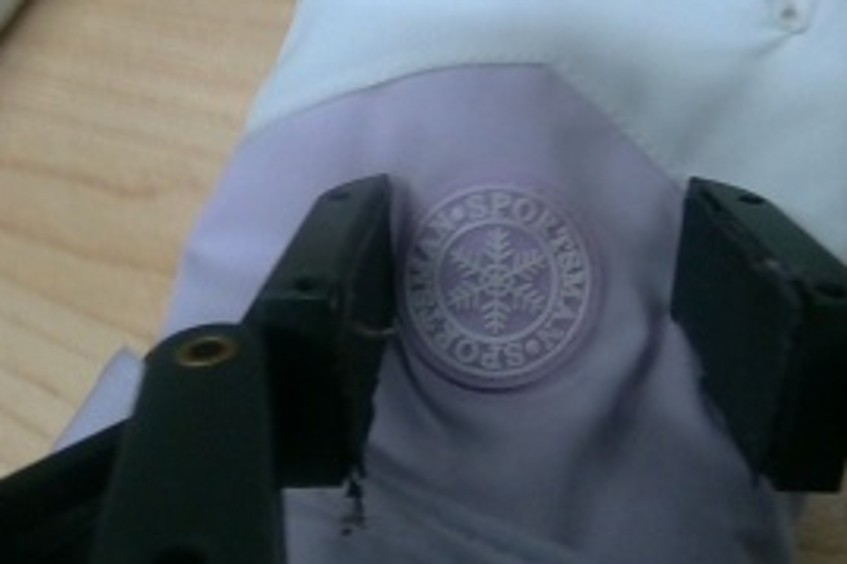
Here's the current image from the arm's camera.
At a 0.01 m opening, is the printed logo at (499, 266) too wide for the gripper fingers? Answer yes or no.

yes

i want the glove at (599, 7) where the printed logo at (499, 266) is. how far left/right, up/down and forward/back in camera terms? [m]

0.017 left, 0.040 down, 0.013 back

